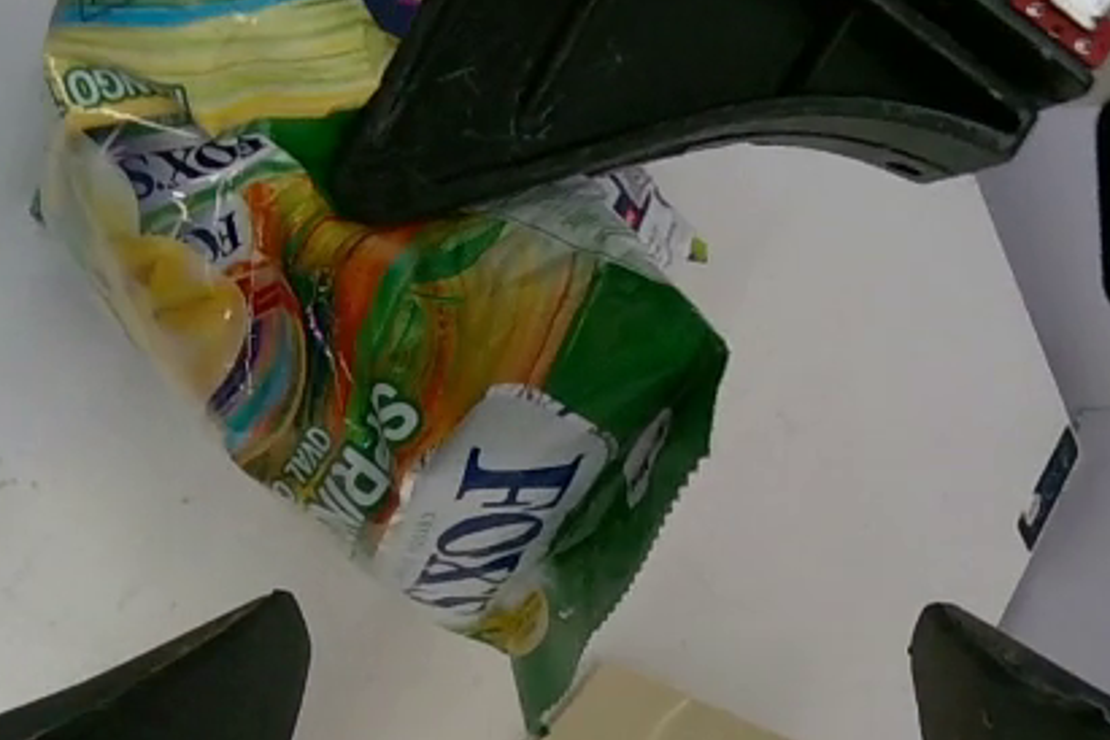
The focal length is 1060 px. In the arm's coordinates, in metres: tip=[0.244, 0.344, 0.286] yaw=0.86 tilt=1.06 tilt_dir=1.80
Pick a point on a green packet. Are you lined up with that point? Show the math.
Green packet: pixel (476, 390)
Where the gripper would land, going straight down: (16, 494)
Error right in the image ≈ 0.008 m
Error up in the image ≈ 0.033 m
Image right, in the arm's axes = (cos(yaw), sin(yaw)) = (cos(0.86), sin(0.86)) = (0.652, 0.758)
Image up, in the arm's axes = (-sin(yaw), cos(yaw)) = (-0.758, 0.652)
Move = error right · image right + error up · image up = 0.008 · (0.652, 0.758) + 0.033 · (-0.758, 0.652) = (-0.020, 0.028) m
New position = tip + move = (0.244, 0.344) + (-0.020, 0.028) = (0.224, 0.372) m
Distance to move = √((-0.020)² + 0.028²) = 0.034 m
Lined up (within 0.02 m)? 0.034 ≥ 0.02, so no
